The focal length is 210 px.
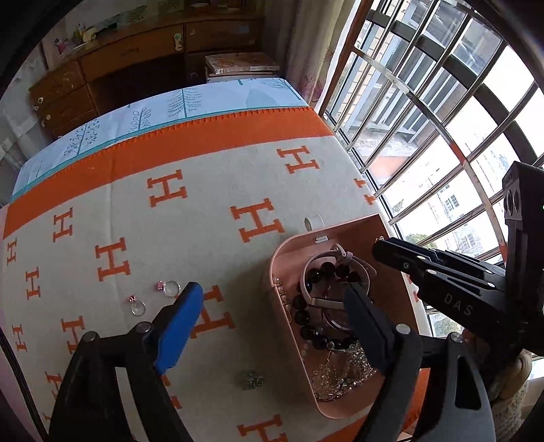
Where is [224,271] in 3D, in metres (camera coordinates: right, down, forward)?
(-0.046, 0.041, 0.202)

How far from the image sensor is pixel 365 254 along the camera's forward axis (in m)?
0.23

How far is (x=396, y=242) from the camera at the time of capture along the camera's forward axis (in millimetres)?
166

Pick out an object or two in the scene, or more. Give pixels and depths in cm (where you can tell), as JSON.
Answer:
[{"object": "wooden desk", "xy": [135, 57]}, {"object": "pink-strapped watch", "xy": [339, 253], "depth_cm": 19.1}, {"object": "barred window", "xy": [442, 136]}, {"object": "black bead bracelet", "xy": [302, 318]}, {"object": "open pink jewelry box", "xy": [353, 231], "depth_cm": 22.6}, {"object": "blanket", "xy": [204, 217], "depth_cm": 22.0}]

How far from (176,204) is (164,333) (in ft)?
0.59

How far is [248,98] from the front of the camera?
0.32 meters

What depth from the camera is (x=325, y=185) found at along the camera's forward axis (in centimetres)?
26.4

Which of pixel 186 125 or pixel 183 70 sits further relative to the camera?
pixel 183 70

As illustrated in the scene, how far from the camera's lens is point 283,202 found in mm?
243

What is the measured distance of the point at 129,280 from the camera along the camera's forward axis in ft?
0.59

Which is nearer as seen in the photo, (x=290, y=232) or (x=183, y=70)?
(x=290, y=232)

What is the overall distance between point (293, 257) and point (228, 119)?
229 mm

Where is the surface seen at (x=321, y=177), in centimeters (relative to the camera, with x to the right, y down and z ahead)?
(6.8, -7.1, 26.8)

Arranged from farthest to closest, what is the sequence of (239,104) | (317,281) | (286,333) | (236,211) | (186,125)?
(239,104) > (186,125) > (236,211) > (317,281) > (286,333)

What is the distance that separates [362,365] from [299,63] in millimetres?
754

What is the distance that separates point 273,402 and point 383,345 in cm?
16.2

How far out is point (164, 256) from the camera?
0.644 ft

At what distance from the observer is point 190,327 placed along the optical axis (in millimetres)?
92
